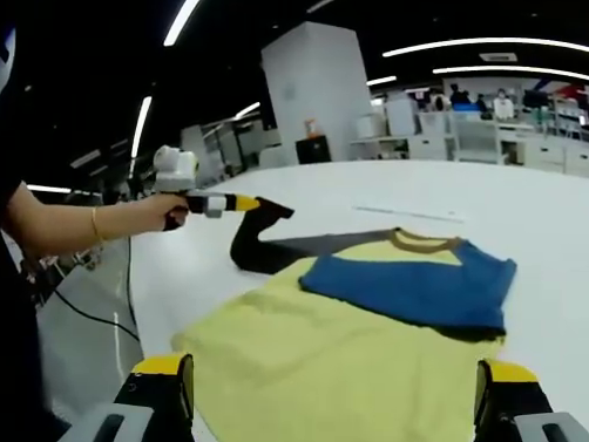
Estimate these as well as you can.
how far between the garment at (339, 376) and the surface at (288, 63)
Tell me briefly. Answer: About 354.6 centimeters, straight-line.
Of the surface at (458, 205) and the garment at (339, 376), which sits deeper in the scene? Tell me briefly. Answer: That's the surface at (458, 205).
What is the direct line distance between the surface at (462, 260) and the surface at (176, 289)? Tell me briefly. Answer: Estimated: 53.9 centimeters.
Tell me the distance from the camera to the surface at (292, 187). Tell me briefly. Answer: 107.0 centimeters or so.
